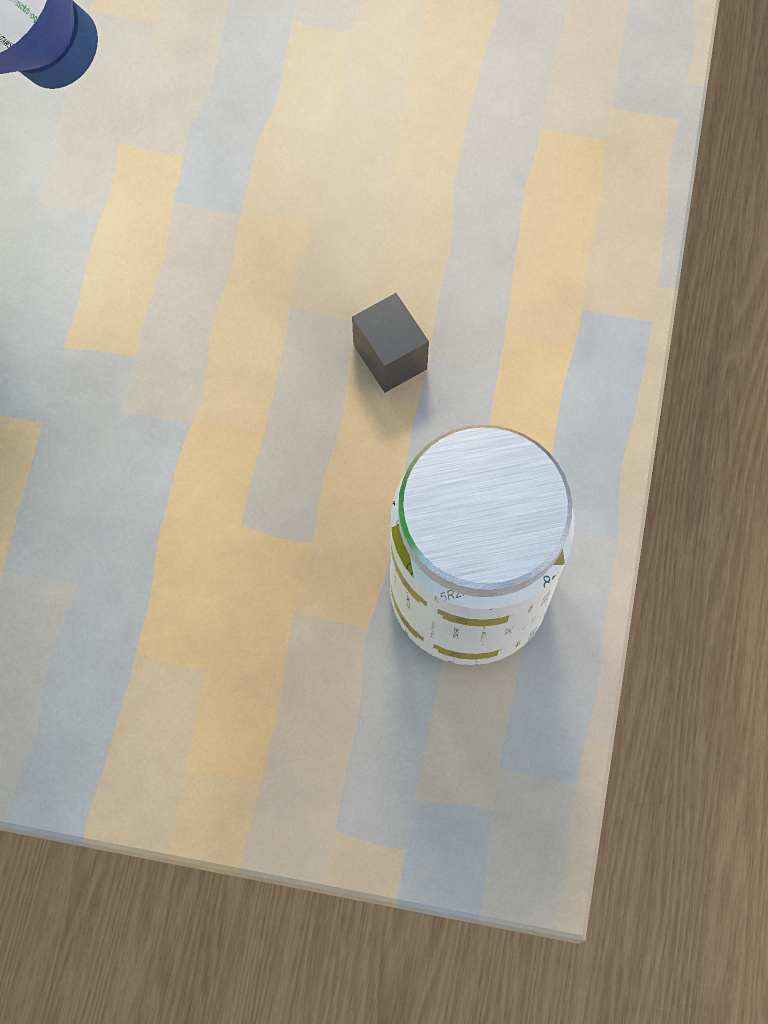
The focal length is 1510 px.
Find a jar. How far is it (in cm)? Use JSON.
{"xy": [478, 543], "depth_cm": 57.9}
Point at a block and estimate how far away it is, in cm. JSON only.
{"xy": [390, 342], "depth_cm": 70.7}
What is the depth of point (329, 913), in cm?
126.7
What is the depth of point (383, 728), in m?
0.682
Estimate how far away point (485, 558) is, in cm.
57.7
